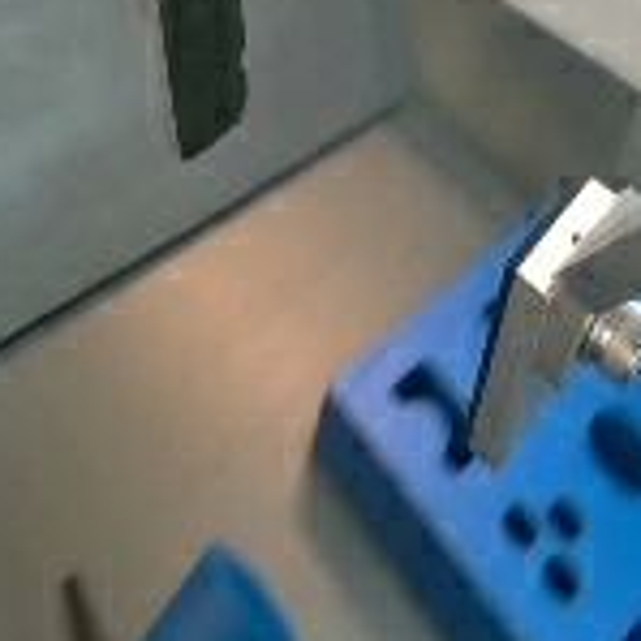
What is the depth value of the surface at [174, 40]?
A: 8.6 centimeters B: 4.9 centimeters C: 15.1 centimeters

C: 15.1 centimeters

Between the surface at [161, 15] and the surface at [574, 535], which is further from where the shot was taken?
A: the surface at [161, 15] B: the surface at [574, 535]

B: the surface at [574, 535]

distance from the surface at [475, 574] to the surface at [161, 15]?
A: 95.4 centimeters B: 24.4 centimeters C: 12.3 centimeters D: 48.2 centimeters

B: 24.4 centimeters

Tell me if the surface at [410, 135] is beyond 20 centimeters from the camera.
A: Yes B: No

A: Yes

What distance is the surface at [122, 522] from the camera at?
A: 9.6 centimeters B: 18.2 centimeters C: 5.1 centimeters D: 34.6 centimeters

D: 34.6 centimeters

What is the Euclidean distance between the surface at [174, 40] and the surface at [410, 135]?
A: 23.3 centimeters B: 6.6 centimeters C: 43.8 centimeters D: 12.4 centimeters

C: 43.8 centimeters

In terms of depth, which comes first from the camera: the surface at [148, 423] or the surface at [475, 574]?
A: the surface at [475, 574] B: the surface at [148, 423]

A: the surface at [475, 574]

